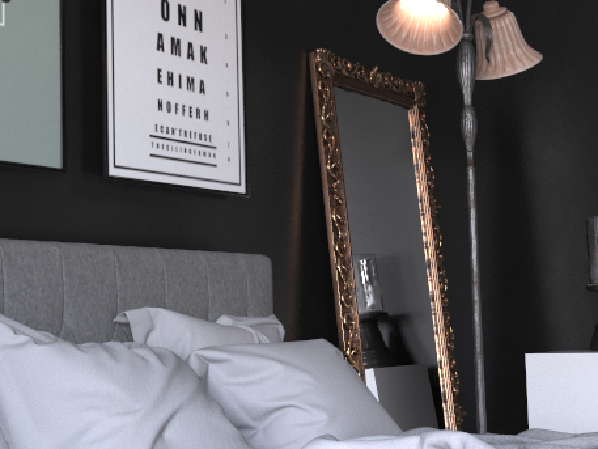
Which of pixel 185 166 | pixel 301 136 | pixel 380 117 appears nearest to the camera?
pixel 185 166

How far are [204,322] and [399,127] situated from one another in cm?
211

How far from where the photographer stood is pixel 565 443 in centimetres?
298

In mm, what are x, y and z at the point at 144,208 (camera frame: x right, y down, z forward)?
(-522, -53, 3906)

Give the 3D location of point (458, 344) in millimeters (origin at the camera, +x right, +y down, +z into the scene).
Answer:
(806, 609, 5906)

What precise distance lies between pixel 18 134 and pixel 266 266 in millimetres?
1179

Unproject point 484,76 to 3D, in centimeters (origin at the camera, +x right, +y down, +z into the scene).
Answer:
(77, -62, 487)

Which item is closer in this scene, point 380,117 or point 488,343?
point 380,117

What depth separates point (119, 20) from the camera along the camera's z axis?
3789 millimetres

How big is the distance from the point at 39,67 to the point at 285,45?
1.48 metres

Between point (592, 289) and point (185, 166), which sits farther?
point (592, 289)

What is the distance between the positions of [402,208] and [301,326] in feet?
3.04

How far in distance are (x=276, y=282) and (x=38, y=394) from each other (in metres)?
1.93

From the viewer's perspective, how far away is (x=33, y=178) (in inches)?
137

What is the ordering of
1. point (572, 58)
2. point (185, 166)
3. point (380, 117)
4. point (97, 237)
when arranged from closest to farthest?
point (97, 237)
point (185, 166)
point (380, 117)
point (572, 58)

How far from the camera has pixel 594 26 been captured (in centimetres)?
583

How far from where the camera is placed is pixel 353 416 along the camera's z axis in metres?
3.39

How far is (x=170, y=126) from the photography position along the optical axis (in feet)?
13.0

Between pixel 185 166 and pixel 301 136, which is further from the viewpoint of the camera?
pixel 301 136

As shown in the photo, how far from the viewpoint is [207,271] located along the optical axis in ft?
12.8

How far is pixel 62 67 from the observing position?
354 centimetres

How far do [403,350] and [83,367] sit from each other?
2.57 meters

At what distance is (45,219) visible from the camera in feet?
11.5
